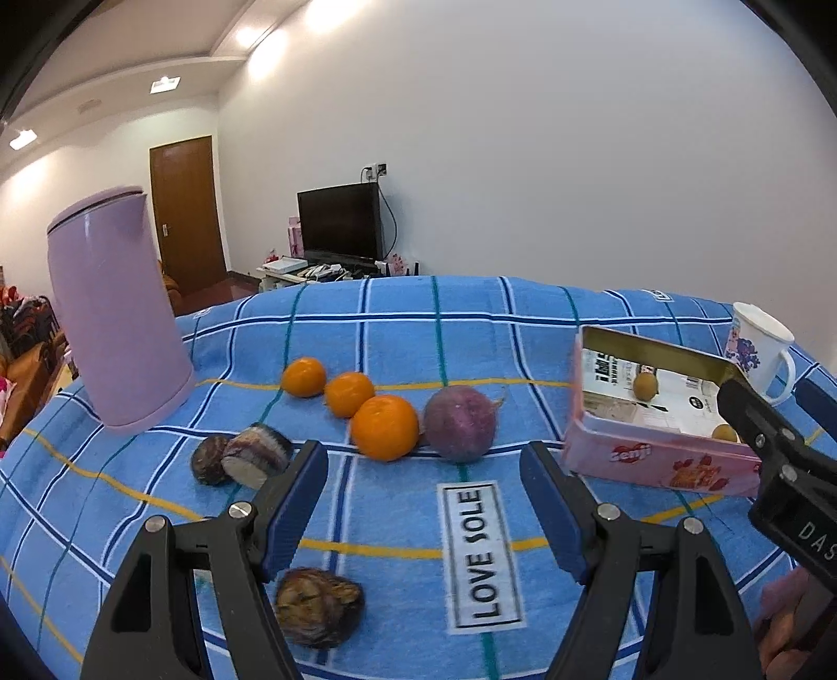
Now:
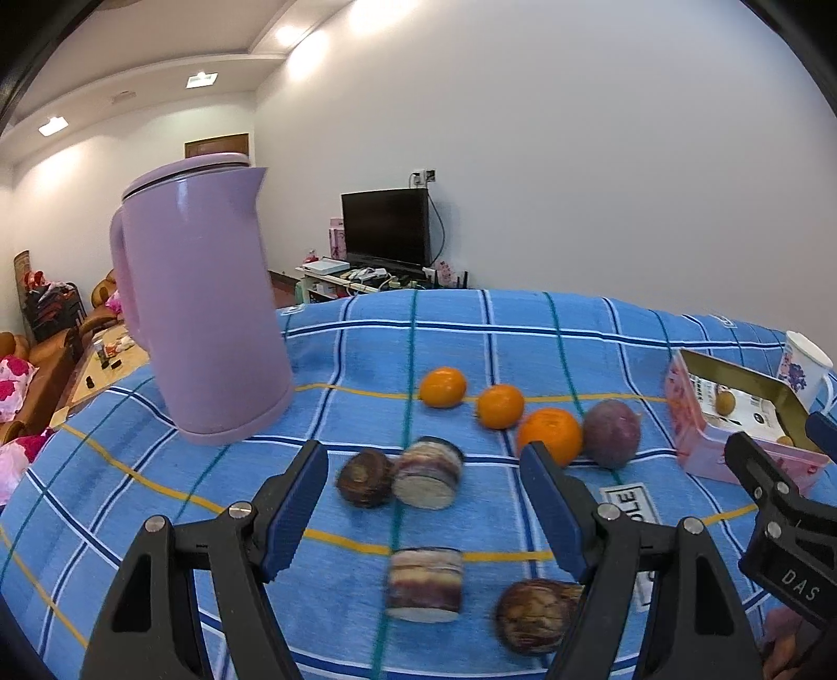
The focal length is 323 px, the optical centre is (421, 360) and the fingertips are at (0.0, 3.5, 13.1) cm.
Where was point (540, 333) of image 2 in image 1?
[417, 318]
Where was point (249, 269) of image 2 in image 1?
[144, 286]
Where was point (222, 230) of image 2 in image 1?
[115, 253]
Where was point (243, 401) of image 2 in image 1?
[143, 396]
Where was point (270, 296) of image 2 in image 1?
[170, 306]
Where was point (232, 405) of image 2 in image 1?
[134, 400]
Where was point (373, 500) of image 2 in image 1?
[211, 479]
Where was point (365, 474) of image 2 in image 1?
[205, 455]
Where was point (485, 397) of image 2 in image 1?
[332, 385]
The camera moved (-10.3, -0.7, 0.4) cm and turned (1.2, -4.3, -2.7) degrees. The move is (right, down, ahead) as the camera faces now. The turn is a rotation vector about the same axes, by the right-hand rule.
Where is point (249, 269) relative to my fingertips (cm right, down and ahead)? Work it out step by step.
Match in image 1: (144, 286)
Lens distortion: too large to triangulate
Depth by eye ≈ 21.8 cm
Right of the camera ≈ -13.4 cm
Down from the camera ≈ -7.1 cm
From the fingertips = (right, down, depth) − fingertips = (-13.4, -7.1, 21.8) − (0.0, 3.5, 13.1) = (-13.4, -10.6, 8.7) cm
Between the fingers? no
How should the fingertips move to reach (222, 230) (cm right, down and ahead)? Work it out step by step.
Match in image 1: (115, 253)
Lens distortion: too large to triangulate
Depth by eye ≈ 18.3 cm
Right of the camera ≈ -14.1 cm
Down from the camera ≈ -9.2 cm
From the fingertips = (right, down, depth) − fingertips = (-14.1, -9.2, 18.3) − (0.0, 3.5, 13.1) = (-14.1, -12.7, 5.2) cm
Between the fingers? no
